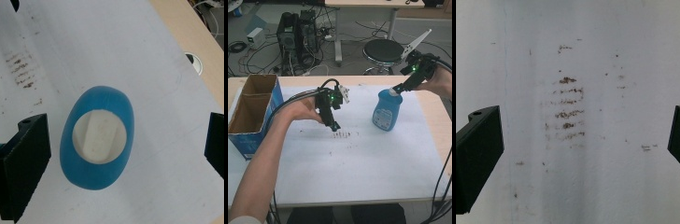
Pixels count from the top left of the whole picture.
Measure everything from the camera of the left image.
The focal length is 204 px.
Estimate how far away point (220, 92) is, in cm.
38.2
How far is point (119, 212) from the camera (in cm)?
28.8
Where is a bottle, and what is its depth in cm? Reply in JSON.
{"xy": [97, 137], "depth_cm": 11.7}
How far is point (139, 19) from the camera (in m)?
0.373
